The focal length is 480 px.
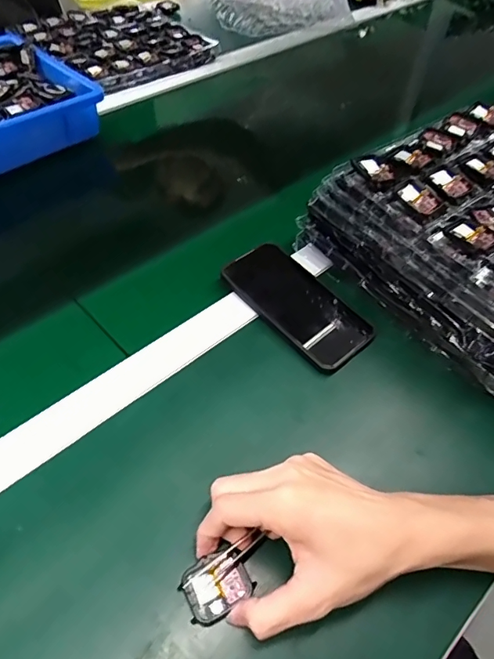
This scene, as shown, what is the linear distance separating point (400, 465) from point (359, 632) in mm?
147

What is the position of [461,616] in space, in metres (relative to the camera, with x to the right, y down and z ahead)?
(0.147, 0.196, 0.322)

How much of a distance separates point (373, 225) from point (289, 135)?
0.530 metres

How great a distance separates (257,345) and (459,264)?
0.641 ft

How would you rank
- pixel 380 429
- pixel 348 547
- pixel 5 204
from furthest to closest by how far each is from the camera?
pixel 5 204
pixel 380 429
pixel 348 547

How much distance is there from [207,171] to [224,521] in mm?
1116

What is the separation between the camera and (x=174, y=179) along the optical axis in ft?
4.422

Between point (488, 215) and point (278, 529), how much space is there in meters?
0.347

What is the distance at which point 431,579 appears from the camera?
33.2 cm

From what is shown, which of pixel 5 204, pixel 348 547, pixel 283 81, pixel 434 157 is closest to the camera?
pixel 348 547

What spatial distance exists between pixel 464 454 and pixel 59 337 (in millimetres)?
398

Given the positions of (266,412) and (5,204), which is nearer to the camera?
(266,412)

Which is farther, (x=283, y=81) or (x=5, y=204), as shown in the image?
(x=283, y=81)

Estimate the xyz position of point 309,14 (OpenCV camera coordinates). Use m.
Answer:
(0.121, -0.606, 0.927)

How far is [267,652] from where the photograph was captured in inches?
12.37

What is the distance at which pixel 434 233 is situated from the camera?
1.432ft

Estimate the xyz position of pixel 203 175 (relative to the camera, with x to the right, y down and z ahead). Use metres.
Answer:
(-0.119, -0.416, 1.300)

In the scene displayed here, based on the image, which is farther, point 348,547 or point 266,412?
point 266,412

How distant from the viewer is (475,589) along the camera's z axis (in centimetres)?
32.8

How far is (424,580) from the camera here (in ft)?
1.088

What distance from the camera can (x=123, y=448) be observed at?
47.3 centimetres

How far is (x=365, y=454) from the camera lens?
0.431 m

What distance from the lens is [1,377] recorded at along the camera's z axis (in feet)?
1.502
